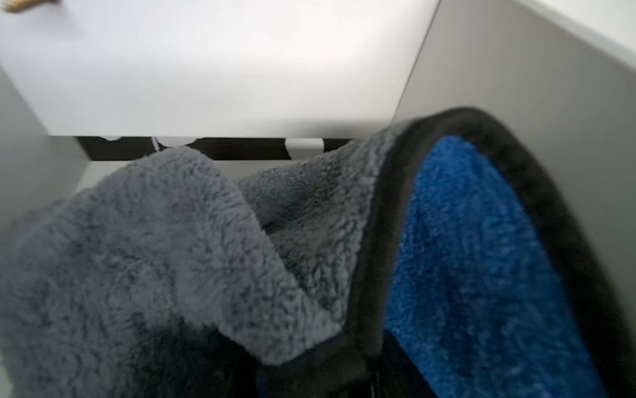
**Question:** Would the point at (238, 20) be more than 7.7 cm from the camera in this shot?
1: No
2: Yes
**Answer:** 2

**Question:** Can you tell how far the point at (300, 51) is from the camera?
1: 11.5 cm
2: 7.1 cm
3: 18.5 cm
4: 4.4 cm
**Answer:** 1

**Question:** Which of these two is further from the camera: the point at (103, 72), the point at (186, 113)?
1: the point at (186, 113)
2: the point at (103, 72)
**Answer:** 1

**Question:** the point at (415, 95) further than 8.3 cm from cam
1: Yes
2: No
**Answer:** 1

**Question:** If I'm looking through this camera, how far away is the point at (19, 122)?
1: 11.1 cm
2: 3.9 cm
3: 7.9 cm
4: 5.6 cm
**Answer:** 1

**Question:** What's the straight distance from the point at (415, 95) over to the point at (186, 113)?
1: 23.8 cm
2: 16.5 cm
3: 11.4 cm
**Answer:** 3

